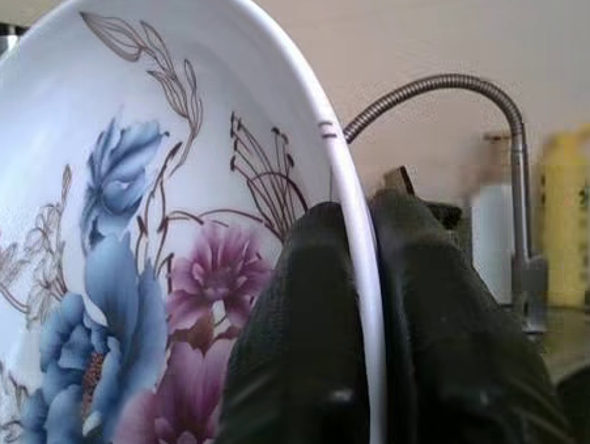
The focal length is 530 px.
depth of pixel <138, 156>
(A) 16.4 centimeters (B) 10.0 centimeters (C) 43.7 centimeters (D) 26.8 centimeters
A

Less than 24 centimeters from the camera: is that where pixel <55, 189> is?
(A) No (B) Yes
B

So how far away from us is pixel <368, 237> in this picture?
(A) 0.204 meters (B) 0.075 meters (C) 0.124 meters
B

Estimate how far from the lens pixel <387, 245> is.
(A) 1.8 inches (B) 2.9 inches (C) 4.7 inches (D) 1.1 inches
B

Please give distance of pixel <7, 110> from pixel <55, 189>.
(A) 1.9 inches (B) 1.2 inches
B

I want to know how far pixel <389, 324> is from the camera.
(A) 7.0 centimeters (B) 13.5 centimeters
A

